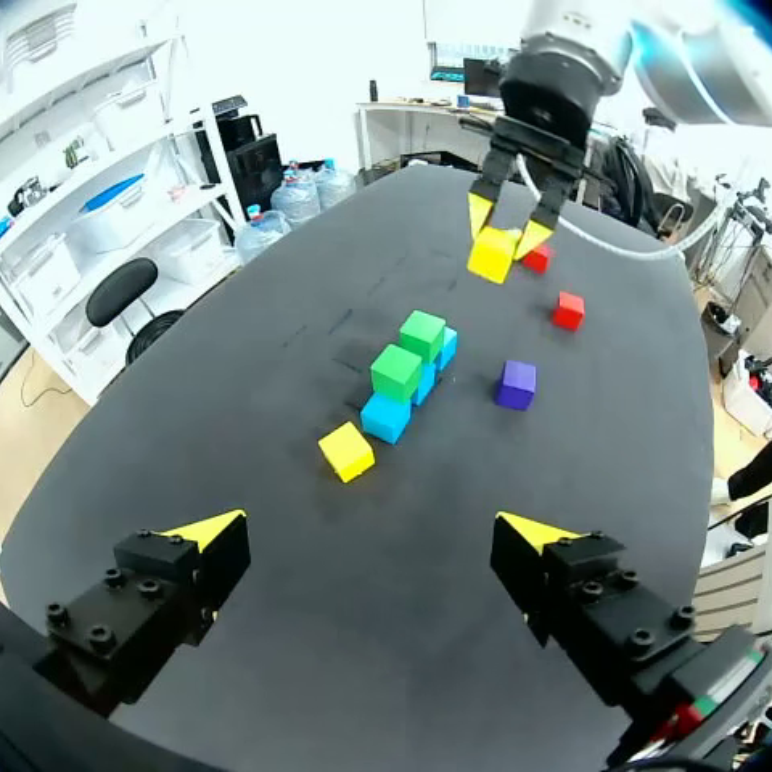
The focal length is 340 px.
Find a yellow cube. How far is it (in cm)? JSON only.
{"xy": [348, 451], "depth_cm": 24.9}
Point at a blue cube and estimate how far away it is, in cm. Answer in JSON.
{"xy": [383, 417], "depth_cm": 26.2}
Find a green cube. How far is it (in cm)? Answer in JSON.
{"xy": [394, 369], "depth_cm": 25.2}
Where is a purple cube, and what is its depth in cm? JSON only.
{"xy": [517, 386], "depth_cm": 26.7}
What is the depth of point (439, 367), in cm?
31.4
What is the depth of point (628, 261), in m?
0.429
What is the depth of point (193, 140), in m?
1.297
